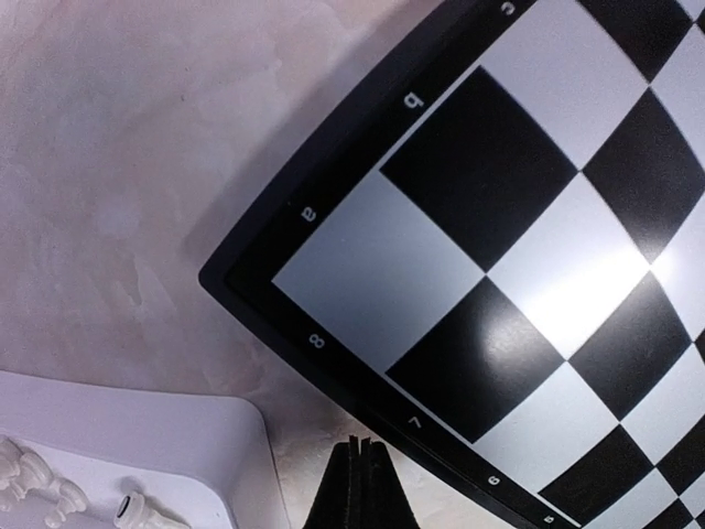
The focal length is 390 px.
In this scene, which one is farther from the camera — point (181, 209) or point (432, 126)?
point (181, 209)

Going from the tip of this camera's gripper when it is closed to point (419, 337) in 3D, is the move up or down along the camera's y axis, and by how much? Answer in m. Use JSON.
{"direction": "up", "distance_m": 0.035}

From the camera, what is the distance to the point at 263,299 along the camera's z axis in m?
0.087

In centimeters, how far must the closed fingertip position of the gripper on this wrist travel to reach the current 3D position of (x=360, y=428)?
1.4

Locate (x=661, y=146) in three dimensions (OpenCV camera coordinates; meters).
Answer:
(0.075, -0.029, 0.071)

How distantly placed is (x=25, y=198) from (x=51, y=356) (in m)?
0.059

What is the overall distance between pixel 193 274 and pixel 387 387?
0.197 feet

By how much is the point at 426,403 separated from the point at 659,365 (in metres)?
0.067

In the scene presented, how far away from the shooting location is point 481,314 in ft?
0.272

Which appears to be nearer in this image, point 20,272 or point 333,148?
point 333,148

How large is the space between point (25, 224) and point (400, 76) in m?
0.132

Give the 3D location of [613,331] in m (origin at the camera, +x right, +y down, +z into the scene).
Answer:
(0.064, 0.016, 0.081)

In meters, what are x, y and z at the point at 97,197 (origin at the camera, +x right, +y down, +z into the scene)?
(-0.078, -0.021, 0.100)

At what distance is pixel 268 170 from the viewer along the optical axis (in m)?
0.095

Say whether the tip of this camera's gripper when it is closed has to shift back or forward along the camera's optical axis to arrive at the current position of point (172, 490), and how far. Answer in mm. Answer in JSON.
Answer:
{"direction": "forward", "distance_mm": 25}

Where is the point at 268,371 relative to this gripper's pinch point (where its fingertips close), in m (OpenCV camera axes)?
(-0.026, -0.020, 0.012)

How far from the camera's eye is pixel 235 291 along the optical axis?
0.087m

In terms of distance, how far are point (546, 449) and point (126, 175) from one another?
0.141m

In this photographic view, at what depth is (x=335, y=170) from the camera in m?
0.080

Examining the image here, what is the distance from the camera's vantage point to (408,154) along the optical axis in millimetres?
78

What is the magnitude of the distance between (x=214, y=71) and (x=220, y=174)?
2.9 cm

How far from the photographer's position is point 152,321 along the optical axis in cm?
10.6

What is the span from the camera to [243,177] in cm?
9.6

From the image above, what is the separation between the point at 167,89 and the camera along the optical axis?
92mm
